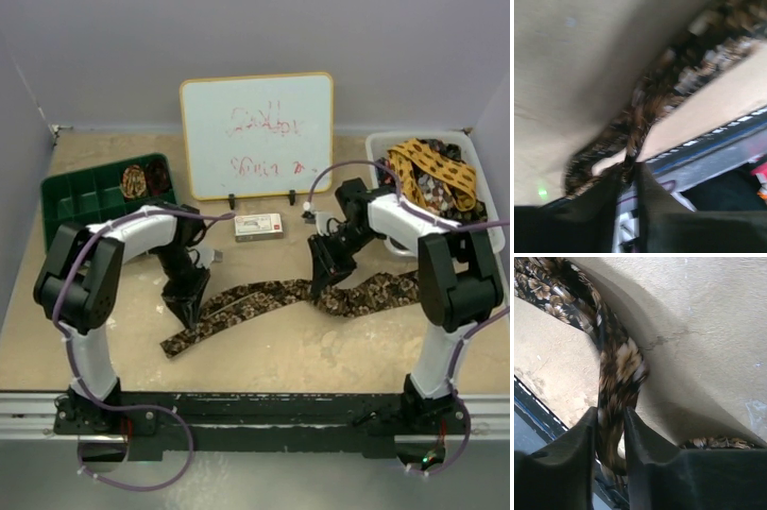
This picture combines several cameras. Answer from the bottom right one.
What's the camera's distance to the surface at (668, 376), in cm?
Approximately 16.7 cm.
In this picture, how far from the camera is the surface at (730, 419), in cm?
Approximately 16.0 cm.
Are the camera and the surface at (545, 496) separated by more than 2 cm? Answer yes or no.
Yes.
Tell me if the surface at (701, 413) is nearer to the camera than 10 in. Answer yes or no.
Yes.
